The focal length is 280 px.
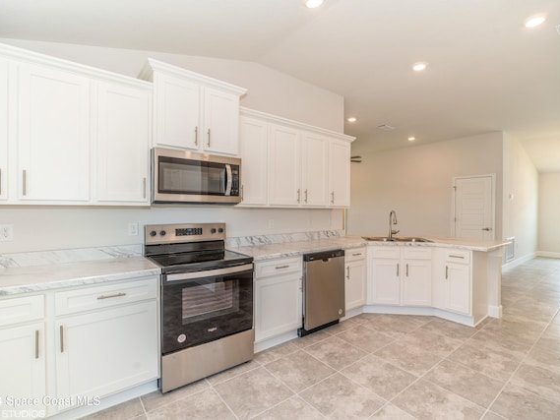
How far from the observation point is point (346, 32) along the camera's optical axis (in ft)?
8.41

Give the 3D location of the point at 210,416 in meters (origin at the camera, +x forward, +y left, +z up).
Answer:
(1.82, 0.45, -1.33)

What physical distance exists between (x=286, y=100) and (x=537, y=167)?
27.0 ft

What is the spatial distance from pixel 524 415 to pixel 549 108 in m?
4.63

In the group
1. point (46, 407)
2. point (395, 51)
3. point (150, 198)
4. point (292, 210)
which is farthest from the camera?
point (292, 210)

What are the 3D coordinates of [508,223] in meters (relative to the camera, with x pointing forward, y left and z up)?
(5.89, -4.78, -0.29)

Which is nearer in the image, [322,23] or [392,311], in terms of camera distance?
[322,23]

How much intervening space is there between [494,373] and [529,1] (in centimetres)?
294

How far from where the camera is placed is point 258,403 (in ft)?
6.41

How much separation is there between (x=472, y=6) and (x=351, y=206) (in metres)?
6.22

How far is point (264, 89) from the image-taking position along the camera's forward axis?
3.36 metres

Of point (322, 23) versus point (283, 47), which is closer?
point (322, 23)

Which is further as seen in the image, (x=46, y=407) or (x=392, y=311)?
(x=392, y=311)

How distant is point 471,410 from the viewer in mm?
1880

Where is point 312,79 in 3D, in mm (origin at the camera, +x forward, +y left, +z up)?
(3576, -412, 1657)

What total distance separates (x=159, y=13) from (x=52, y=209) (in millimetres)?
1688

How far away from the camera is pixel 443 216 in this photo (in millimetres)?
6308

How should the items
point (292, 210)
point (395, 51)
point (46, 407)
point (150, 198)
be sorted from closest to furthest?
1. point (46, 407)
2. point (150, 198)
3. point (395, 51)
4. point (292, 210)

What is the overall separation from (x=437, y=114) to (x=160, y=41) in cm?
425

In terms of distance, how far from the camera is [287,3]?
2162mm

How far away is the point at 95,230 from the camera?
2330 mm

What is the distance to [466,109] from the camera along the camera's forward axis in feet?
14.5

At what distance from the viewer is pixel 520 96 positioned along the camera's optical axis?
154 inches
